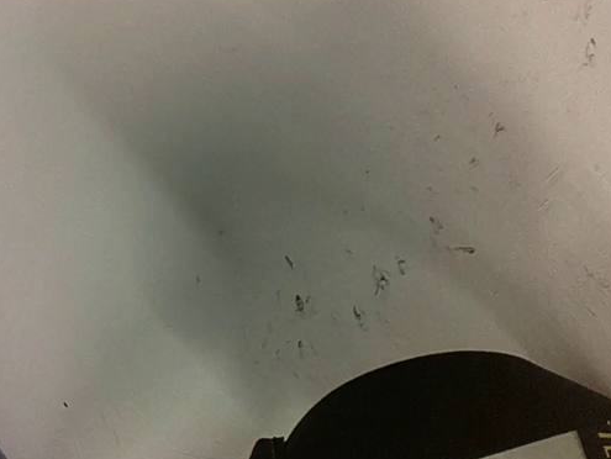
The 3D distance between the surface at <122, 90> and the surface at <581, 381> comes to 17.4 cm.
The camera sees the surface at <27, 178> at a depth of 17.3 cm.
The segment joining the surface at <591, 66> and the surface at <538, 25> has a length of 1.6 cm.
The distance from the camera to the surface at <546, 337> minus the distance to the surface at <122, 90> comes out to -4.1 cm.
